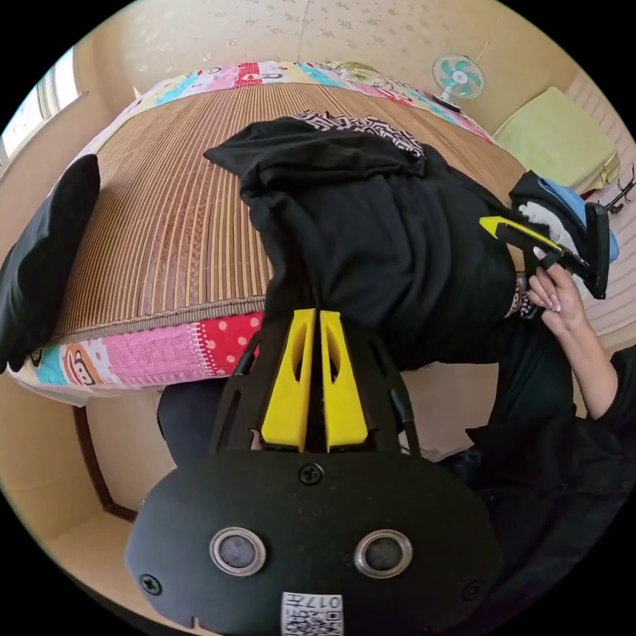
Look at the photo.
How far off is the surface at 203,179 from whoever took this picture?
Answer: 21.6cm.
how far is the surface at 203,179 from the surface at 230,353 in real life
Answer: 24.0cm.
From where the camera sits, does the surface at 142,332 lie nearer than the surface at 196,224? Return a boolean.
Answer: True
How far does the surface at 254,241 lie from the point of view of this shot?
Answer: 19.2cm.
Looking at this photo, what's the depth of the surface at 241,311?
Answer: 16.9cm.
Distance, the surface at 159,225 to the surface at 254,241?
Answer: 13.2cm.
